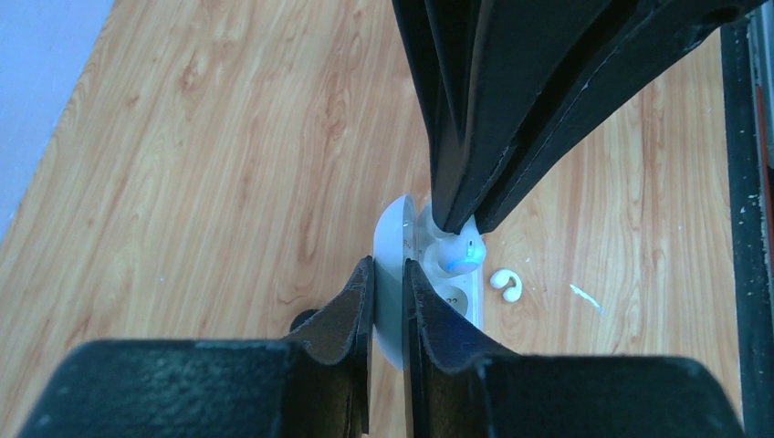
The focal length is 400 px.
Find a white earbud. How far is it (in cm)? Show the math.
Position in the image: (504, 276)
Opposite edges: (496, 271), (520, 296)
Span in pixels = √((520 − 496)² + (296 − 271)²) = 35 px
True span ≈ 2.9 cm
Depth = focal length × true span ÷ span in pixels = 400 × 2.9 ÷ 35 = 33.1 cm
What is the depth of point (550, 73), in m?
0.070
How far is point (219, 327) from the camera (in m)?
0.361
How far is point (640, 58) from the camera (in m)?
0.069
